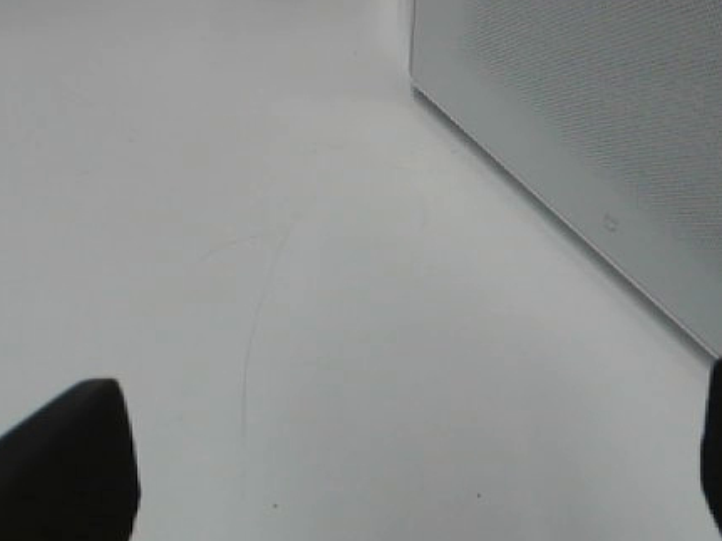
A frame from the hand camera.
Compute the depth of pixel x=603, y=374 in camera coordinates. Use cm. No need to be exact. Tell me briefly. Answer: Maybe 40 centimeters.
I'd like the distance from the camera to pixel x=654, y=121. Use cm. No need to be exact. Tell me briefly. Answer: 36 centimeters, roughly.
Distance of pixel x=30, y=275 from camera < 70 centimeters? Answer: yes
Work out how far pixel x=163, y=319 is from the camera's viewpoint. Use cm. No need to be exact. Tell me briefly. Answer: 43 centimeters, roughly.
Less than 60 centimeters from the camera: is that where pixel x=572, y=277 is? Answer: yes
